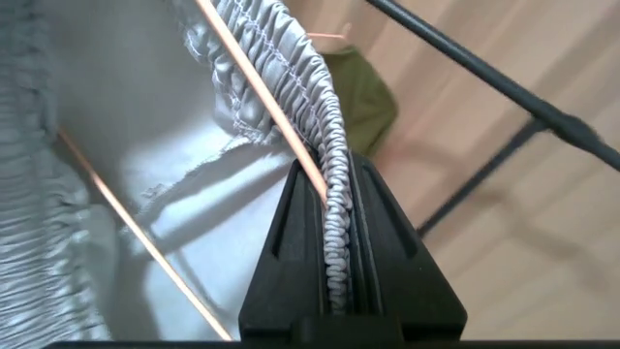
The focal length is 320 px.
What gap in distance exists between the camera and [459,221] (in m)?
0.839

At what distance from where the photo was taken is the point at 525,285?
851 millimetres

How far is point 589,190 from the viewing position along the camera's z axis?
2.244 ft

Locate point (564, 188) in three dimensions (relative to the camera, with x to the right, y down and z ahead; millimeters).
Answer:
(577, 34, 700)

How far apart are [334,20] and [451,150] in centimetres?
41.5

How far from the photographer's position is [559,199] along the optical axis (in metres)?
0.715

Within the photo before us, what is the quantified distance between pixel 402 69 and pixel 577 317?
2.652 feet

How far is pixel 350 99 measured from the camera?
0.591m

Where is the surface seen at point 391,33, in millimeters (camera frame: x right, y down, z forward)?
(186, -309, 693)

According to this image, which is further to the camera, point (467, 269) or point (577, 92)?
point (467, 269)

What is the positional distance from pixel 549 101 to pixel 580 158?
5.83 inches

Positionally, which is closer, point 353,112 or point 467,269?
point 353,112

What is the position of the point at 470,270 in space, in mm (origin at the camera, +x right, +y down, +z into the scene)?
(468, 280, 900)

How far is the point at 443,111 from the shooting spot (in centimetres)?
72.6

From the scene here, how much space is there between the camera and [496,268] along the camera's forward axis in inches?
33.87

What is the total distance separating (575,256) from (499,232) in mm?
175

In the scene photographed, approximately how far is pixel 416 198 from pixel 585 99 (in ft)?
1.350

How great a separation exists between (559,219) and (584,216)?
1.84 inches

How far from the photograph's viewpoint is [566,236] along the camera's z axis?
0.749 m

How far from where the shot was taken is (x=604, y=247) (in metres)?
0.727
